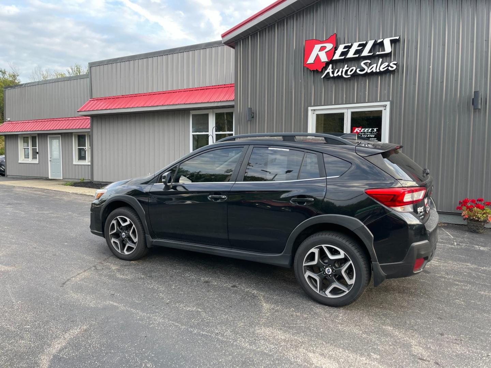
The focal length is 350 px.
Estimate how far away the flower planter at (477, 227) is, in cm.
663.7
